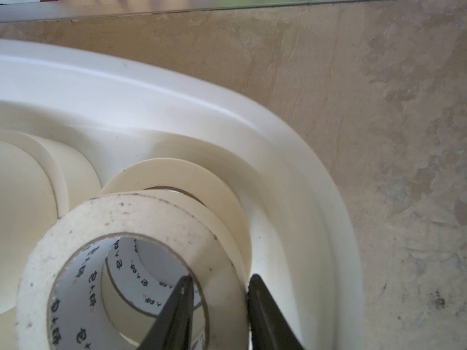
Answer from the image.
State the lateral offset of the top roll at pixel <137, 212> with respect to the gripper tips.
Answer: From here, 3.9 cm to the left.
Along the line the hand is pointing, how far ahead of the fingertips does the top roll at pixel <137, 212> lie?
Answer: 1.4 cm or so.
Is moving up or moving down in the wrist cam view what aims the gripper at the top roll at pixel <137, 212>?
Answer: Shift up.
